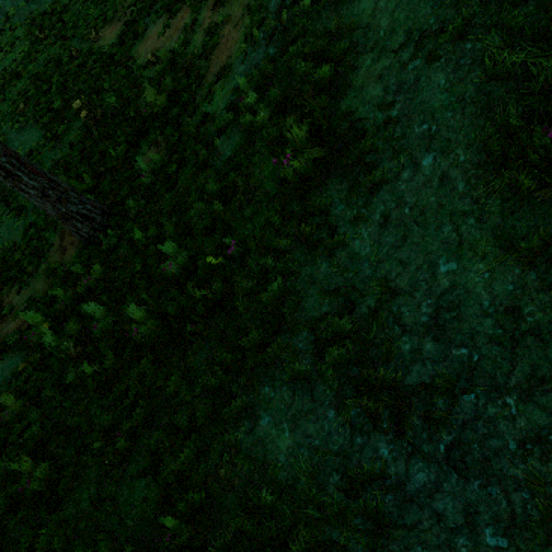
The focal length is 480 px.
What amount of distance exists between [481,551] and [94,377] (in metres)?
5.03

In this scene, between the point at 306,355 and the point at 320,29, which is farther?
the point at 320,29

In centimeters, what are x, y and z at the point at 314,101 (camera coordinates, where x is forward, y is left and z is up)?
(482, -37, 160)

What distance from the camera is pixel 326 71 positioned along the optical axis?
17.0 feet

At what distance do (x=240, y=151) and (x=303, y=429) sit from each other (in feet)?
12.3

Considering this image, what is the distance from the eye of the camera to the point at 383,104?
4.56 meters

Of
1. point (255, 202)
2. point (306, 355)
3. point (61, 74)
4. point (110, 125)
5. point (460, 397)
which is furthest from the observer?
point (61, 74)

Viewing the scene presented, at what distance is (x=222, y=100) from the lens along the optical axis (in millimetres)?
7481

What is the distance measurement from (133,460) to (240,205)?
307cm

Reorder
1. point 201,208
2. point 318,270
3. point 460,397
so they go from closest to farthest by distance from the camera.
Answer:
point 460,397 → point 318,270 → point 201,208

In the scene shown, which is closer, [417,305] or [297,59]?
[417,305]

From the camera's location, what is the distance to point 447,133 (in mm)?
3978

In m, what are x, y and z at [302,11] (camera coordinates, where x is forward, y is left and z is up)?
(5.98, -0.31, 2.96)

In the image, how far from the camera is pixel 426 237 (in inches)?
151

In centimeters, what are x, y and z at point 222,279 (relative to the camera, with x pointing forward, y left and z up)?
(550, 60, -7)

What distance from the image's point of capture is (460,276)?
11.6ft

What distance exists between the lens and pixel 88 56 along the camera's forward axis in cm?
1576

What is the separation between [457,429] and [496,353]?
58cm

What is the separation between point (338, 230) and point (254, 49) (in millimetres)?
3623

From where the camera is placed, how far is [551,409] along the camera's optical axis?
292 cm

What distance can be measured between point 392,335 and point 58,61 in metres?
16.2

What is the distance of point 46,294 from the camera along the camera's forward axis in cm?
989

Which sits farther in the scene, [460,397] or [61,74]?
[61,74]
